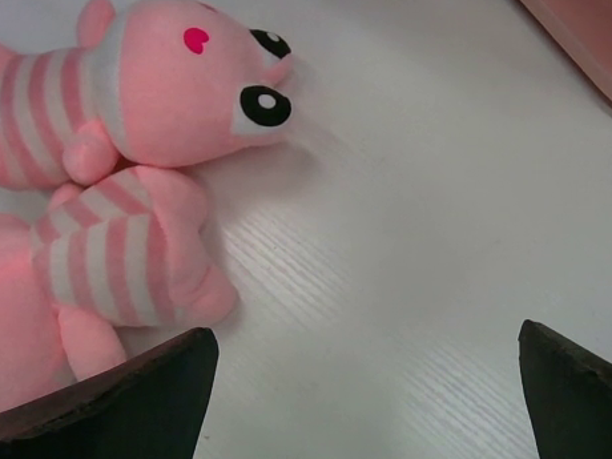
- To shove the pink striped pig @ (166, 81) toward the middle of the image, which side of it do you press on, left or right?
- Left.
- Turning the picture 90 degrees anticlockwise into portrait, which half would hold the pink striped pig, the top or bottom?
- Bottom.
